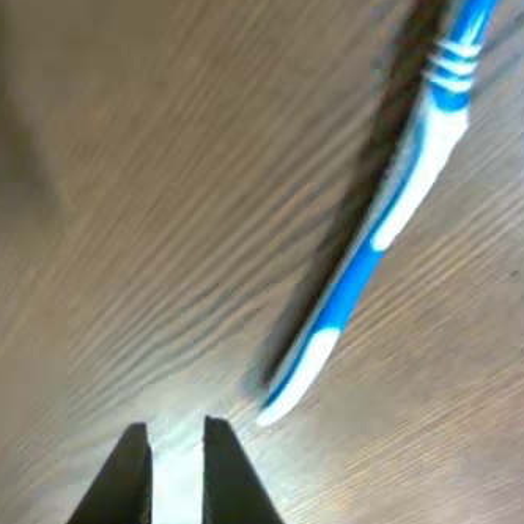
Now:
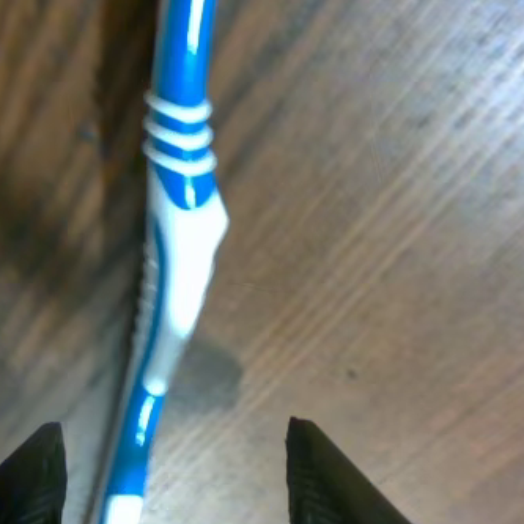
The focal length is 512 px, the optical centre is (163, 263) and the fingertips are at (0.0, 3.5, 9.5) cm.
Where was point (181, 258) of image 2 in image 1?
[429, 149]
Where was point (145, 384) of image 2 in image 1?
[372, 241]
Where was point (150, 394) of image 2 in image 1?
[373, 250]
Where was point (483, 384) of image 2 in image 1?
out of view
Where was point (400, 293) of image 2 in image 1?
out of view
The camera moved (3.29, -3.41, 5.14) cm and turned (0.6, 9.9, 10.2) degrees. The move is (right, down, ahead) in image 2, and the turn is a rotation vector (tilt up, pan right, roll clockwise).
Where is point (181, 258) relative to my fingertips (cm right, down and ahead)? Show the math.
Same point in image 1: (429, 149)
Lens distortion: small
With the camera's turn undone = (429, 149) rotated by (-0.6, -9.9, -10.2) degrees = (303, 127)
Shift in y = 127 - 258 = -131 px
Pixels from centre = 127 - 263 = -136 px
Depth = (focal length * move down - pixels from centre * move ahead) / shift = (512 * (-3.41) - (-136) * 5.14) / (-131) = (-1745.92 - (-699.04)) / (-131) = -1046.88 / (-131) = 8.0 cm
Right of the camera = (x - centre x) * depth / focal length = (181 - 163) * 8.0 / 512 = 0.3 cm
Down from the camera = (y - centre y) * depth / focal length = (258 - 263) * 8.0 / 512 = -0.1 cm
Offset = (right, down, depth) - fingertips = (0.3, -0.1, 8.0) - (0.0, 3.5, 9.5) = (0.3, -3.6, -1.5) cm
If I closed now, would that point be between the fingertips? no
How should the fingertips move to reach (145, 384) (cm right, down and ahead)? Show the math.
Same point in image 1: (372, 241)
Lens distortion: small
With the camera's turn undone = (372, 241) rotated by (-0.6, -9.9, -10.2) degrees = (269, 220)
Shift in y = 220 - 384 = -164 px
Pixels from centre = 220 - 263 = -43 px
Depth = (focal length * move down - pixels from centre * move ahead) / shift = (512 * (-3.41) - (-43) * 5.14) / (-164) = (-1745.92 - (-221.02)) / (-164) = -1524.9 / (-164) = 9.3 cm
Right of the camera = (x - centre x) * depth / focal length = (145 - 163) * 9.3 / 512 = -0.3 cm
Down from the camera = (y - centre y) * depth / focal length = (384 - 263) * 9.3 / 512 = 2.2 cm
Offset = (right, down, depth) - fingertips = (-0.3, 2.2, 9.3) - (0.0, 3.5, 9.5) = (-0.3, -1.3, -0.2) cm
If I closed now, would that point be between the fingertips? maybe
